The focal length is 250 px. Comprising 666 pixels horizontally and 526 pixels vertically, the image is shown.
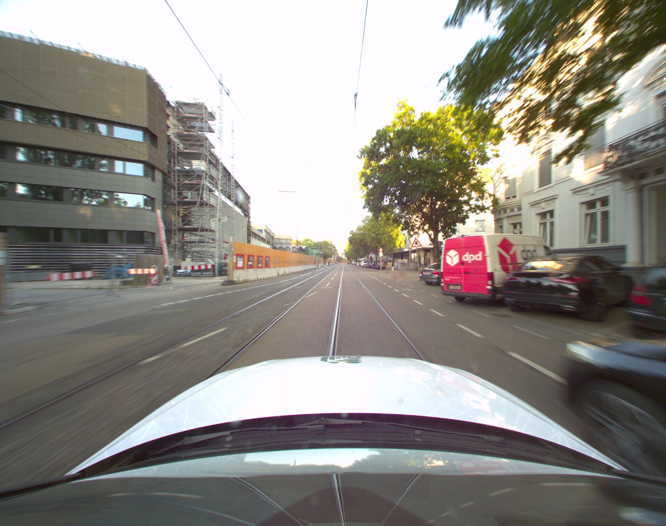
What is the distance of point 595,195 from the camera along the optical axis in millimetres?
11636

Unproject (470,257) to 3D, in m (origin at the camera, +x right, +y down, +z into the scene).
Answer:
(4.57, -0.13, 8.60)

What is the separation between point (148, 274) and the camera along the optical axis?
1628cm

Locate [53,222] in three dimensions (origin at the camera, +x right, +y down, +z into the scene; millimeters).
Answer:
(-23792, -3239, 20850)

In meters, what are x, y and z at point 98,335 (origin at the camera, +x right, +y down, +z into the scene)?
(-5.03, 1.54, 5.24)

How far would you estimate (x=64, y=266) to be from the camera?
2123cm

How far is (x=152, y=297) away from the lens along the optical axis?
1080cm

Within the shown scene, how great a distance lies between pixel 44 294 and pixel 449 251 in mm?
19326

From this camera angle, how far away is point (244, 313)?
23.6ft

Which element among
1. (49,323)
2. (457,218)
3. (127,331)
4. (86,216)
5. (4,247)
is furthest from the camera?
(86,216)

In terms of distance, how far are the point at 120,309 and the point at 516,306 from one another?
1288 cm

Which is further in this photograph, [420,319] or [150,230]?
[150,230]

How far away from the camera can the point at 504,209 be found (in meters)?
18.3

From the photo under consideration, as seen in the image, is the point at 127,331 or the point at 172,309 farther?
the point at 172,309

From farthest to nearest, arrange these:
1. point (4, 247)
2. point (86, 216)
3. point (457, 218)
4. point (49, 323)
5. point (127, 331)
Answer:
point (86, 216) → point (457, 218) → point (4, 247) → point (49, 323) → point (127, 331)

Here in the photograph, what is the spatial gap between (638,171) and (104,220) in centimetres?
3494

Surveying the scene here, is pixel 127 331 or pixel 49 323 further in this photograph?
pixel 49 323

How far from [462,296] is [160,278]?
1824 cm

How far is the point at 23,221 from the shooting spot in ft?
66.1

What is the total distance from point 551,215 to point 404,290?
11.4 m

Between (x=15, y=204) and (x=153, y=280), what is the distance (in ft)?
50.5

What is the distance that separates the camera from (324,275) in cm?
2536

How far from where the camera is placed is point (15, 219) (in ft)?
65.5
